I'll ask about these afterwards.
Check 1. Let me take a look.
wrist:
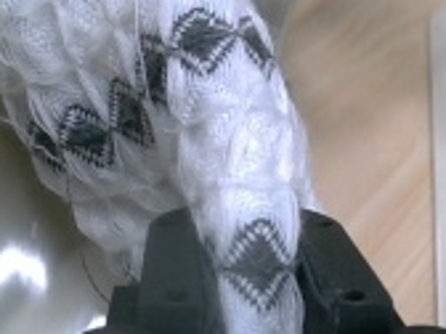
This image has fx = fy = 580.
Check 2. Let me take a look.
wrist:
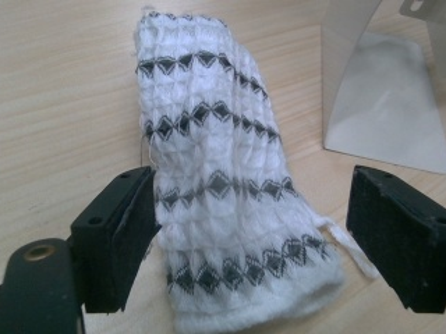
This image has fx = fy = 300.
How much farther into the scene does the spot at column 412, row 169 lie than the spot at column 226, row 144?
~6.0 cm.
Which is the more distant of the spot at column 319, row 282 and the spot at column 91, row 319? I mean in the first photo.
The spot at column 91, row 319.
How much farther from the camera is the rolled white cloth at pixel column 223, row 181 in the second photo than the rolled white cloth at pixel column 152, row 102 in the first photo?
2.9 cm.
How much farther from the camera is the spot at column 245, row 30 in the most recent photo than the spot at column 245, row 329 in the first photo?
16.4 cm.
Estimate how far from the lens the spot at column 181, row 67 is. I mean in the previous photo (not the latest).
~8.9 cm.
